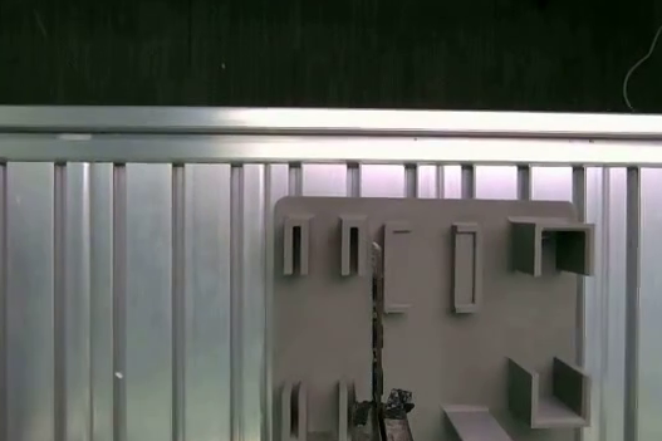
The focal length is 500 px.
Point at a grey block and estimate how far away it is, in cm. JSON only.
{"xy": [550, 245], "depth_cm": 34.0}
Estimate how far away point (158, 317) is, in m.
0.336
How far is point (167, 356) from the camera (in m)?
0.336
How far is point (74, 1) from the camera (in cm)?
110.3
